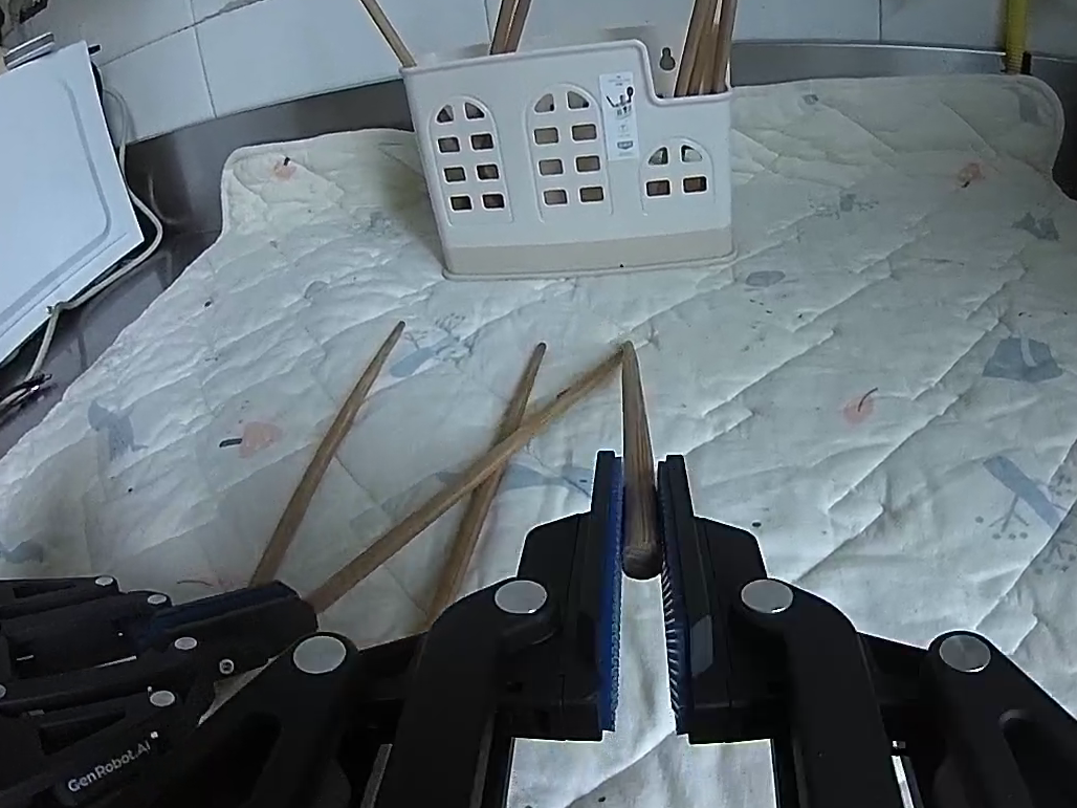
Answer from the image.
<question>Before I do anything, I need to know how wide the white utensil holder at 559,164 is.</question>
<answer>7.3 inches</answer>
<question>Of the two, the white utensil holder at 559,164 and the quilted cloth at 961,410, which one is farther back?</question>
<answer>the white utensil holder</answer>
